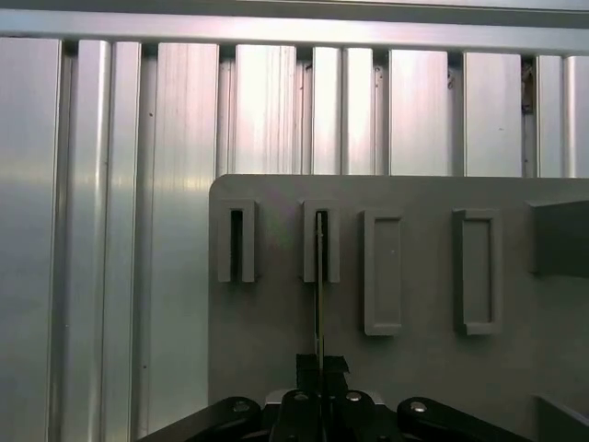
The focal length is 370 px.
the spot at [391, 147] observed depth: 18.8 cm
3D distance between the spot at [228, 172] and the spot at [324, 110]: 5.9 cm
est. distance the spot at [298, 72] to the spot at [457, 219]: 11.0 cm
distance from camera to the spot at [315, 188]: 17.7 cm
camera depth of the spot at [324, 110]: 18.8 cm
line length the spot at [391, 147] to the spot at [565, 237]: 8.8 cm
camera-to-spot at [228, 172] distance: 18.6 cm
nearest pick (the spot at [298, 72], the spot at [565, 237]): the spot at [565, 237]
